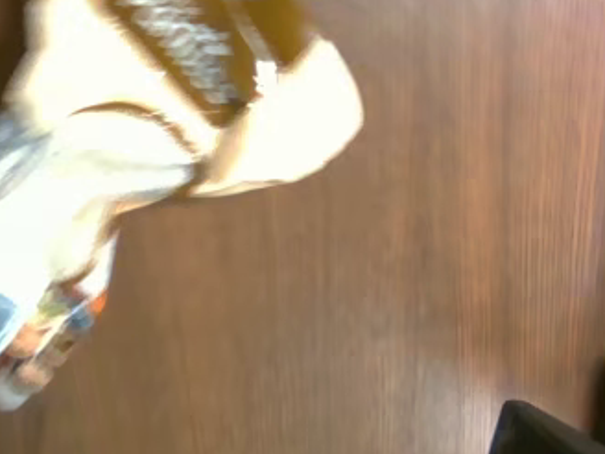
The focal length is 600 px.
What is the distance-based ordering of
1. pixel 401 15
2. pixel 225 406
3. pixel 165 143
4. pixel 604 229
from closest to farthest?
1. pixel 165 143
2. pixel 401 15
3. pixel 225 406
4. pixel 604 229

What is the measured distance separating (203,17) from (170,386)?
18.3 cm

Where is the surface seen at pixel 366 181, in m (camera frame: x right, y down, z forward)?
(0.028, -0.021, 0.290)

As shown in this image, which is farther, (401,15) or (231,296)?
(231,296)

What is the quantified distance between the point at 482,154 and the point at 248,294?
12.9 cm

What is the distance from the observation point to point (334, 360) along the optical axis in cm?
32.3

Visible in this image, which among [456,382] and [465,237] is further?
[456,382]

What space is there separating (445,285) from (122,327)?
164 millimetres

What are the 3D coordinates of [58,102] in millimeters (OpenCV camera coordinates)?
(-85, -44, 198)

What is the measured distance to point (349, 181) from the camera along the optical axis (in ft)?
0.94

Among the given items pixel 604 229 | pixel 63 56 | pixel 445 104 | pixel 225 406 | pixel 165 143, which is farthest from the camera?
pixel 604 229

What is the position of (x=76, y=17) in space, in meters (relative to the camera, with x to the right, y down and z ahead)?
(-0.078, -0.073, 0.195)

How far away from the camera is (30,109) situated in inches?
7.58

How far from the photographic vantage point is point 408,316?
1.066 ft

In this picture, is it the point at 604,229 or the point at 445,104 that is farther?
the point at 604,229

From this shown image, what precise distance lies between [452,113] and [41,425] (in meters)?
0.25

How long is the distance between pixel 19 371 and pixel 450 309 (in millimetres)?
217

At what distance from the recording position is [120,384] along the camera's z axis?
0.956ft

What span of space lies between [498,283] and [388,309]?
0.06 m

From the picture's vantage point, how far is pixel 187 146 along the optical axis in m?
0.23

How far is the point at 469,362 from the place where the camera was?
34.8cm

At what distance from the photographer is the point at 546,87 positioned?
0.30 m

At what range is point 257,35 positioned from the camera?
222mm
